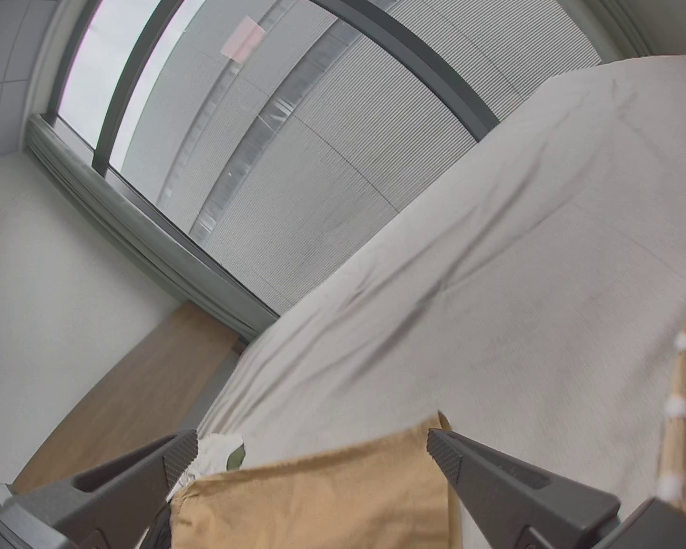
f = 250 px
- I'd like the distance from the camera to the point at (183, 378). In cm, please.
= 96.5
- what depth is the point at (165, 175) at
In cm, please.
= 115.5
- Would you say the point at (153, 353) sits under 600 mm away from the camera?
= no
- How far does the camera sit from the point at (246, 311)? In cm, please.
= 129.5
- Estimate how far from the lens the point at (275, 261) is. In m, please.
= 1.265
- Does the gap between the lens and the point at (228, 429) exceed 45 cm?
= yes
